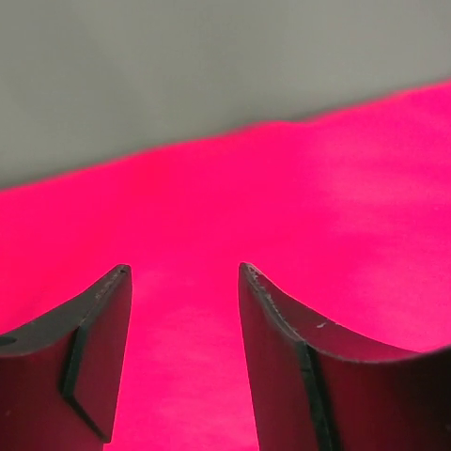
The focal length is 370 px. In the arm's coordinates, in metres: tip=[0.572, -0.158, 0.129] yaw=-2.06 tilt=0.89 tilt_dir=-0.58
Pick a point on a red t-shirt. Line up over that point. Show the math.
Red t-shirt: pixel (327, 216)
Where the gripper would land: (168, 256)
Gap right in the picture: about 0.112 m
Gap up in the picture: about 0.027 m
Picture right, in the arm's axes = (cos(yaw), sin(yaw)) = (cos(-2.06), sin(-2.06)) = (-0.470, -0.883)
Picture up, in the arm's axes = (-sin(yaw), cos(yaw)) = (0.883, -0.470)
Move = gap right * picture right + gap up * picture up = 0.112 * (-0.470, -0.883) + 0.027 * (0.883, -0.470) = (-0.029, -0.112) m
Target = tip + move = (0.572, -0.158) + (-0.029, -0.112) = (0.543, -0.270) m
Length of the move = sqrt((-0.029)^2 + (-0.112)^2) = 0.116 m
Lined up already (within 0.02 m)? 0.116 >= 0.02, so no
